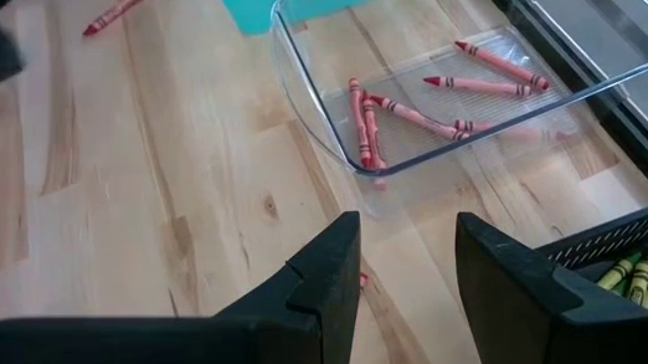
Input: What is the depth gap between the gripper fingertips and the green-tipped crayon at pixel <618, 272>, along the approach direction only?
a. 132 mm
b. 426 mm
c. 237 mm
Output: a
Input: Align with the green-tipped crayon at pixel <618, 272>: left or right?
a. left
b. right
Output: b
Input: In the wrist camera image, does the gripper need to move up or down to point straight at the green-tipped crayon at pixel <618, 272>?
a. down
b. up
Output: a
